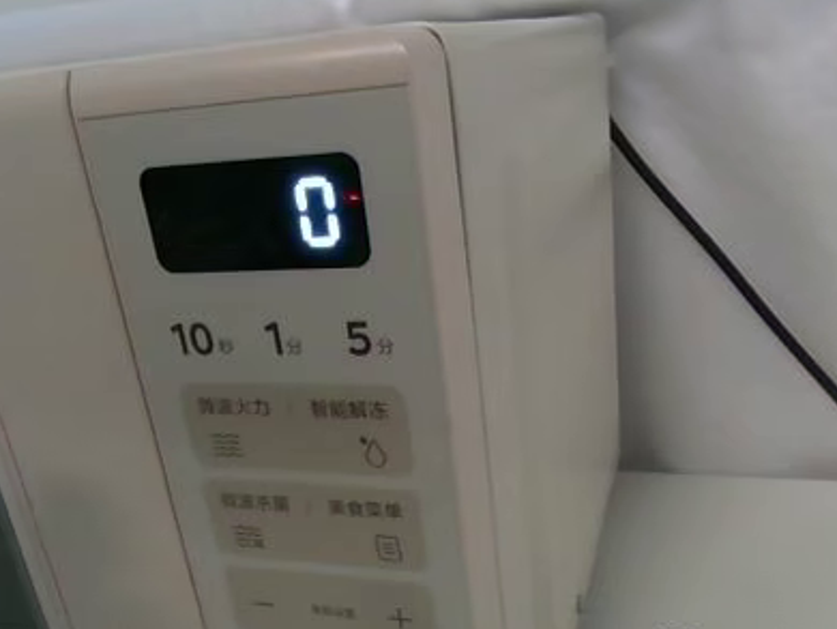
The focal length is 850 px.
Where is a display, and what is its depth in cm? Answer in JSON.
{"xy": [267, 213], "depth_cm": 18.1}
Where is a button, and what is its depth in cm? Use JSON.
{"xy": [297, 606], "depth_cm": 22.4}
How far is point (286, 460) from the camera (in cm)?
20.6
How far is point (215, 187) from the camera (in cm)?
18.2
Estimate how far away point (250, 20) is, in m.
0.463
